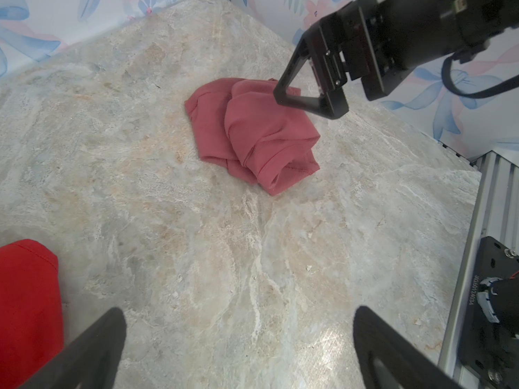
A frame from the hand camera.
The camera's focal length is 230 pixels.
fingertips to the dusty pink cloth at pixel 257,137 under 60 centimetres?
a: No
b: Yes
b
